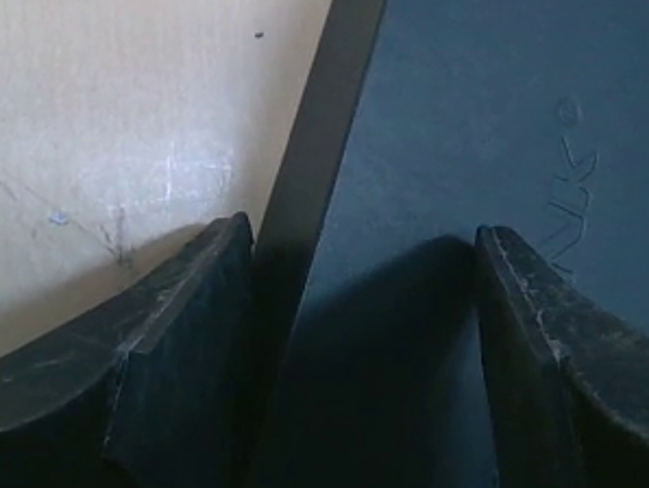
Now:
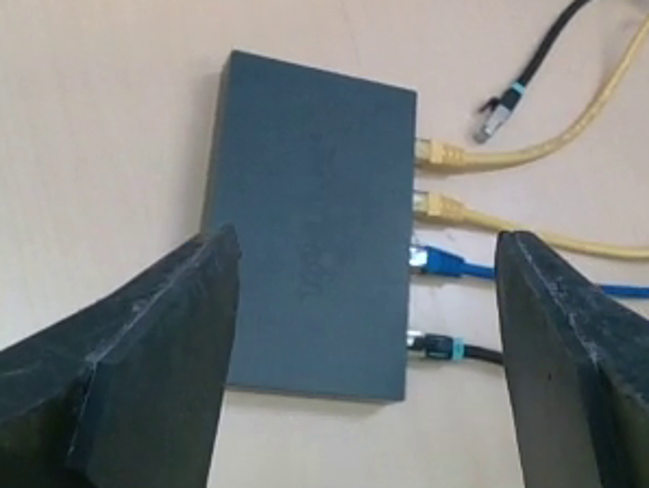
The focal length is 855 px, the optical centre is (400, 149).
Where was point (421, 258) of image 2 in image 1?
hidden
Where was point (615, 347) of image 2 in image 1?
on the gripper
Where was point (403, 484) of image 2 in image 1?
out of view
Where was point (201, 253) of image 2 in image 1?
on the gripper
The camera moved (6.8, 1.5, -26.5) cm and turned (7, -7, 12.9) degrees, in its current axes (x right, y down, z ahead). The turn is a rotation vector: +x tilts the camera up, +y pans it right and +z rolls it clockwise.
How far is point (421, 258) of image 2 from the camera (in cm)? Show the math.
In image 1: hidden, so can't triangulate
Estimated depth ≈ 42.7 cm
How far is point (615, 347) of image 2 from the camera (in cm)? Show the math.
In image 1: it moves with the camera, so can't triangulate
Estimated depth ≈ 9.0 cm
